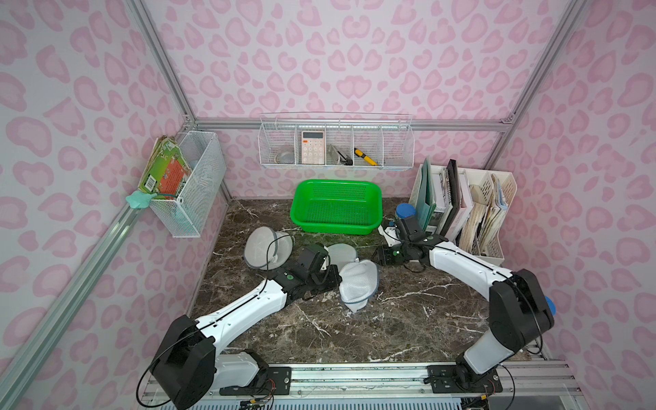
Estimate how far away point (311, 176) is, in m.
1.184
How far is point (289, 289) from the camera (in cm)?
57.1
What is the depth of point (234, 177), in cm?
118.2
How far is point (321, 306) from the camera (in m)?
0.896
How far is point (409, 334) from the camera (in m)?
0.832
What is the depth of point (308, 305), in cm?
90.3
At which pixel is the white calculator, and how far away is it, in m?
(312, 141), 0.960 m
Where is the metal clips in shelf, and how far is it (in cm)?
(346, 160), 93.3 cm
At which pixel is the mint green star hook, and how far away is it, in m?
(138, 199), 0.638 m
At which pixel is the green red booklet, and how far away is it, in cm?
(167, 168), 74.8 cm
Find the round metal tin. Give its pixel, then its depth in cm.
(285, 157), 94.7 cm
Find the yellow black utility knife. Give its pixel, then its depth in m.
(356, 151), 1.006 m
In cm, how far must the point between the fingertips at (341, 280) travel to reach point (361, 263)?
12.6
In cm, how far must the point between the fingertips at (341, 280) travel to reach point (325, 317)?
15.5
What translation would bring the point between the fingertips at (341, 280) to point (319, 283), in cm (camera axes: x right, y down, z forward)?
-6.0, -2.9, -15.2
